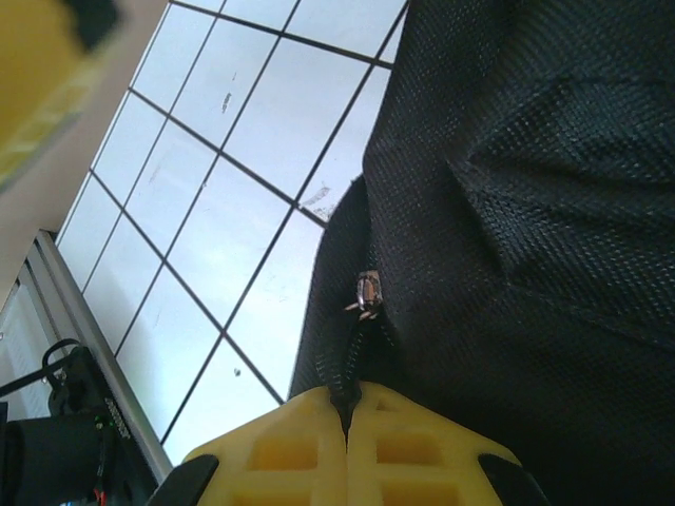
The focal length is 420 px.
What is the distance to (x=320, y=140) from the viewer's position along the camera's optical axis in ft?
0.875

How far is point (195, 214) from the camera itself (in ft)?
1.081

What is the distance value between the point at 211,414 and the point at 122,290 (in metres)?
0.164

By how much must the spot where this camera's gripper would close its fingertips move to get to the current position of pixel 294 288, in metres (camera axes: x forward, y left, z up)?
(0.161, 0.028, 0.016)

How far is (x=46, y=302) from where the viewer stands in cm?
45.8

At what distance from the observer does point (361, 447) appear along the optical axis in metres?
0.065

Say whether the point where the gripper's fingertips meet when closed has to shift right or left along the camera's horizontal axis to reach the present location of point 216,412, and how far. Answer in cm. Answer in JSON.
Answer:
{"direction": "left", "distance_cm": 8.1}

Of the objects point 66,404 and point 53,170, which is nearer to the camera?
point 66,404

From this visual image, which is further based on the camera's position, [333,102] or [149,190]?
[149,190]

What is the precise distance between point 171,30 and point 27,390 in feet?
1.332

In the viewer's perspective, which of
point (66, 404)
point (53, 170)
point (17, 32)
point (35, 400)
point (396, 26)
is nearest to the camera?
point (17, 32)

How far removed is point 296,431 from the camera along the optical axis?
71 mm

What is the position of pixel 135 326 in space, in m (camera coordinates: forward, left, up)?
(0.348, 0.170, -0.058)

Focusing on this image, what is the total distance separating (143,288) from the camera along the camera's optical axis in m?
0.352

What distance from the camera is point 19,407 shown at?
1.454ft

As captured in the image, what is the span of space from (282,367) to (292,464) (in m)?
0.180

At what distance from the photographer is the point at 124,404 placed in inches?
13.14

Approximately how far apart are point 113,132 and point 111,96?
52mm

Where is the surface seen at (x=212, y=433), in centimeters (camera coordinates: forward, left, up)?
(27.1, 8.2, -11.5)

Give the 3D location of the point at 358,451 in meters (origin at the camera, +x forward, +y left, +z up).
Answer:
(0.064, -0.003, -0.030)

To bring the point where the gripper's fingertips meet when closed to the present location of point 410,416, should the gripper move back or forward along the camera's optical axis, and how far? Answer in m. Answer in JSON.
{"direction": "back", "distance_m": 0.019}

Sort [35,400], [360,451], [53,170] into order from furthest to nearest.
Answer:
1. [53,170]
2. [35,400]
3. [360,451]

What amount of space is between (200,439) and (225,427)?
0.083ft

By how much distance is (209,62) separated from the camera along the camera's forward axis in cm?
36.2

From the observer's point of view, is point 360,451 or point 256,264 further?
point 256,264

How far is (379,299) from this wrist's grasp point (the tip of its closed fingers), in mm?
27

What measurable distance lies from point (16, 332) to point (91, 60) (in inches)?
20.10
